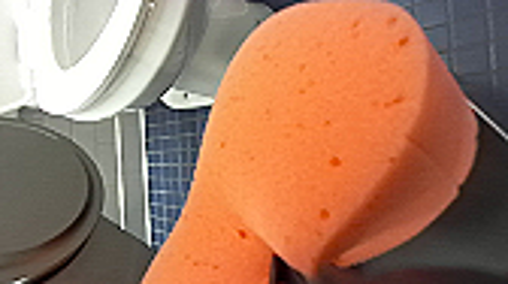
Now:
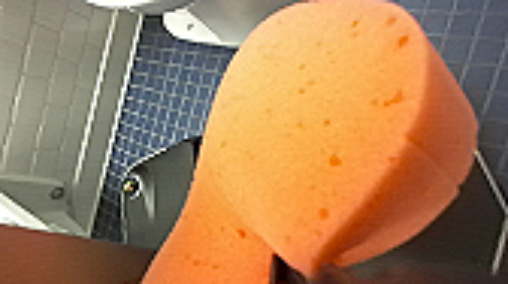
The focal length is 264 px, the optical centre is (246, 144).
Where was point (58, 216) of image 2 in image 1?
out of view
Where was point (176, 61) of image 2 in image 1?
[183, 131]
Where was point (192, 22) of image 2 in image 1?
[186, 92]
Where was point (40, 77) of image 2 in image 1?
hidden
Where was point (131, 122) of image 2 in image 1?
[159, 201]
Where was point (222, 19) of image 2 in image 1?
[208, 85]
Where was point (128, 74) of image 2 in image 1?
[144, 155]
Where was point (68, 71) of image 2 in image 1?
hidden
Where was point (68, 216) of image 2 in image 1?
out of view
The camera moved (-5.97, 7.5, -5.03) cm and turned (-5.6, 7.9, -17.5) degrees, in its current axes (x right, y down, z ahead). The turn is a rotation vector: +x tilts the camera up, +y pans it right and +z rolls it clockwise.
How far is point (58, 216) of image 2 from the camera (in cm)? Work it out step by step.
Match in image 1: out of view, so can't triangulate
Estimated depth ≈ 93.8 cm
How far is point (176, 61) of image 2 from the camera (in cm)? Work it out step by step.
Match in image 1: (183, 131)
Lens distortion: small
Without the rotation = (183, 131) rotated by (5.6, -7.9, 17.5) degrees = (154, 79)
Parallax in x = 154 − 176 = -22 px
Pixels from centre = 154 − 246 = -92 px
Depth = (focal length × move right − pixels from centre × move ahead) ÷ parallax = (264 × (-5.97) − (-92) × (-5.03)) ÷ (-22) = (-1576.08 − 462.76) ÷ (-22) = -2038.84 ÷ (-22) = 92.7 cm
